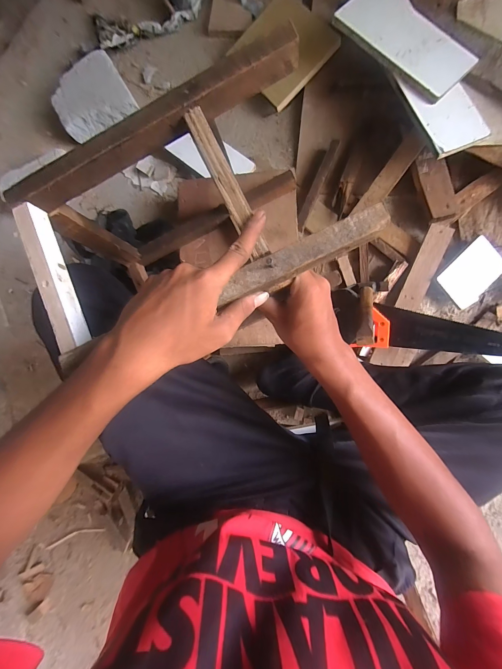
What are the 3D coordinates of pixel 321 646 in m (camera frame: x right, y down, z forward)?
(0.048, 0.214, 0.193)

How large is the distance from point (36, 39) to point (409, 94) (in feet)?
3.57

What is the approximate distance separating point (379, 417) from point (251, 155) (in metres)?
0.73

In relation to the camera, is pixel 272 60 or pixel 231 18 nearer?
pixel 272 60

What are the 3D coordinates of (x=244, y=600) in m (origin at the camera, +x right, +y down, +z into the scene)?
(-0.005, 0.206, 0.219)

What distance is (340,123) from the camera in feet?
2.26

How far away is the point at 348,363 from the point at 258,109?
2.501ft

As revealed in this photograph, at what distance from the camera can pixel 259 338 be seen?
1.683 feet

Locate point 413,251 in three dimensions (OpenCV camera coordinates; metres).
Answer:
(0.383, -0.195, 0.663)

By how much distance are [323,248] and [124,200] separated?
0.77 metres

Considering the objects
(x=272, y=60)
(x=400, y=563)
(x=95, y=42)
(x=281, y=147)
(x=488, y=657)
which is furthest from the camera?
(x=95, y=42)

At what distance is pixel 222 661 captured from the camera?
180mm

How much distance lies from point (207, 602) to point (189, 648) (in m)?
0.03

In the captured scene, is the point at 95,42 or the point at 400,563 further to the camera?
the point at 95,42

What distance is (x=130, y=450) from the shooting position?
376 mm

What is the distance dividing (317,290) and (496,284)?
2.089 feet

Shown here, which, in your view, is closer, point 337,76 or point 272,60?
point 272,60

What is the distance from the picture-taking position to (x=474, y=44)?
0.59 metres

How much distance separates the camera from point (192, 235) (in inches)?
20.33

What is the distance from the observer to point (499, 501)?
0.68m

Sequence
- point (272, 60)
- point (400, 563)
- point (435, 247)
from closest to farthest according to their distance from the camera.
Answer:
1. point (272, 60)
2. point (400, 563)
3. point (435, 247)

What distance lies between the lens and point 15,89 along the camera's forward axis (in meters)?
0.86

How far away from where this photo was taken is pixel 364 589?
25.3 centimetres
